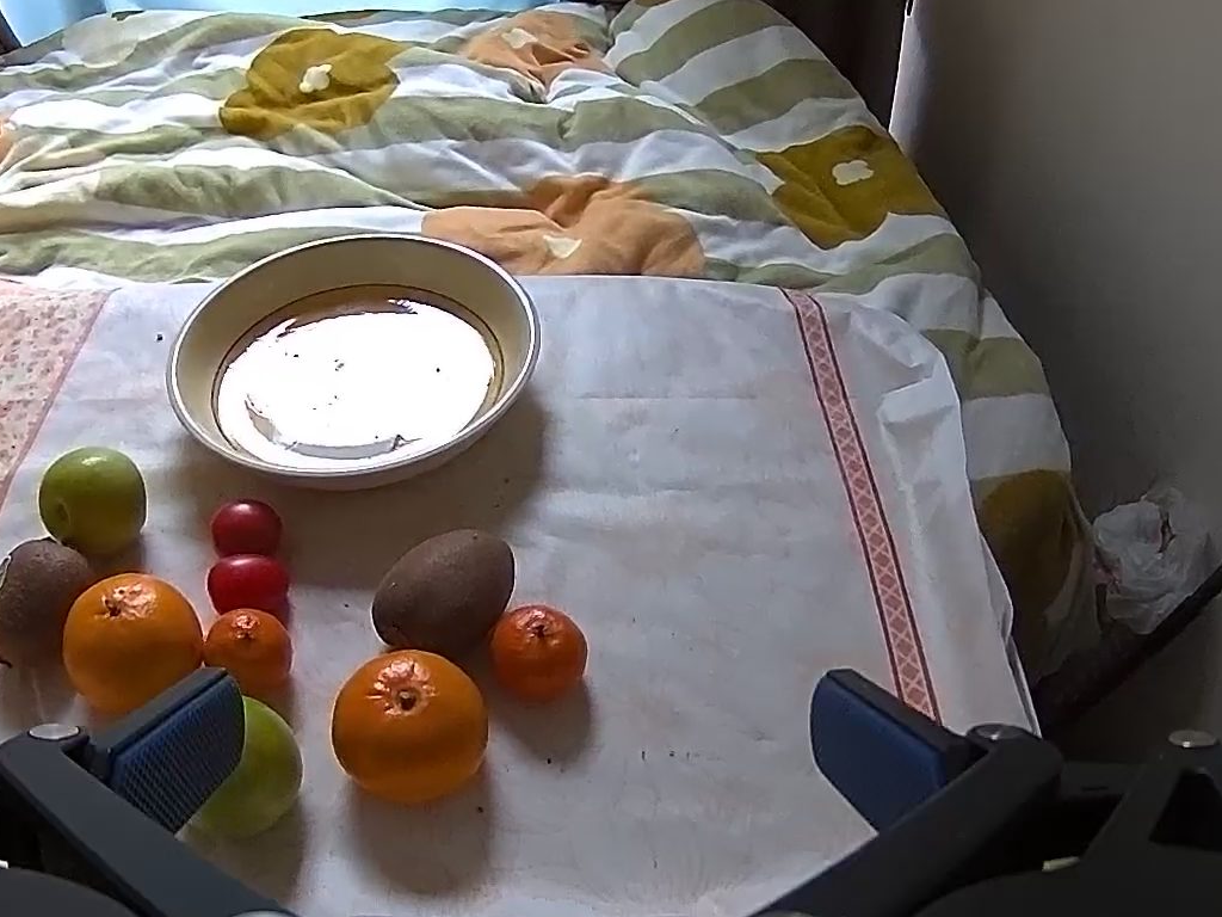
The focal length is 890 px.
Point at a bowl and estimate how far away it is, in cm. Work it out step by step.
Location: (358, 359)
Edge pixels: (169, 380), (538, 343)
Size in pixels = sqrt((538 - 169)^2 + (380 - 343)^2) = 371 px
Physical size ≈ 19.9 cm
Depth = focal length * physical size / size in pixels = 890 * 19.9 / 371 = 47.7 cm
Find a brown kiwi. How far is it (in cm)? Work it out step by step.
Location: (450, 586)
Edge pixels: (382, 579), (508, 600)
Size in pixels = sqrt((508 - 382)^2 + (600 - 579)^2) = 128 px
Physical size ≈ 5.3 cm
Depth = focal length * physical size / size in pixels = 890 * 5.3 / 128 = 36.9 cm
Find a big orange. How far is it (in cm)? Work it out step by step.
Location: (411, 715)
Edge pixels: (332, 726), (487, 726)
Size in pixels = 487 - 332 = 155 px
Physical size ≈ 5.7 cm
Depth = focal length * physical size / size in pixels = 890 * 5.7 / 155 = 32.7 cm
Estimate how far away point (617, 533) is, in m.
0.42
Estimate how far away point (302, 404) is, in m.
0.47
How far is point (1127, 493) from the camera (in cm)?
84.9
